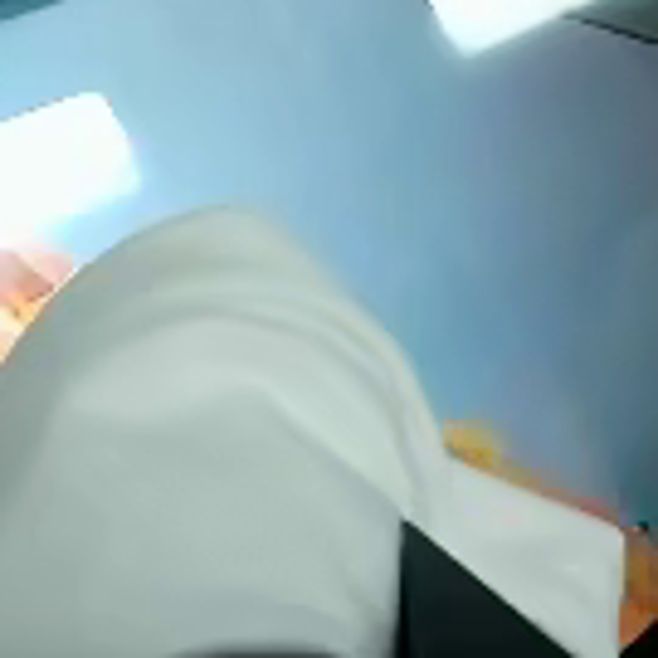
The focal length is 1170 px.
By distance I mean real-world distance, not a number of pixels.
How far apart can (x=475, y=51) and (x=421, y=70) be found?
1.25 inches

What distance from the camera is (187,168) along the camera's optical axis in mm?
455

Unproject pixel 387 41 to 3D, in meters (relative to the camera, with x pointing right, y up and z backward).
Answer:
(0.025, 0.124, -0.511)

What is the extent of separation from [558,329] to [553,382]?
24mm

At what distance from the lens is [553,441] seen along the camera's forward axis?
0.484 meters

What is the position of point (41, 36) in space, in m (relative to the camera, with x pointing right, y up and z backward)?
(-0.108, 0.110, -0.448)

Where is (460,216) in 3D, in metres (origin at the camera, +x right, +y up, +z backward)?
(0.056, 0.047, -0.499)

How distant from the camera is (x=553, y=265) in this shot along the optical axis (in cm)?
51.0

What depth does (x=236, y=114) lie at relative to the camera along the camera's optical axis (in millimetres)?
470

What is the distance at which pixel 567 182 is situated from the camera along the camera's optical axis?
0.527 m

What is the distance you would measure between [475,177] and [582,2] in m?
0.119

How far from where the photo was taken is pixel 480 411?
475 millimetres

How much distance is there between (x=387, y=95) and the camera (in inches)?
19.78

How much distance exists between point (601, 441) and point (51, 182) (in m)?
0.247

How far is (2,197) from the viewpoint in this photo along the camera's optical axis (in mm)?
421

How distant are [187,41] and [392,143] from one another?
9.3 cm

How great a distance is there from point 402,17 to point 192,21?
0.319 ft

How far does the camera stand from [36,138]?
43.4 centimetres
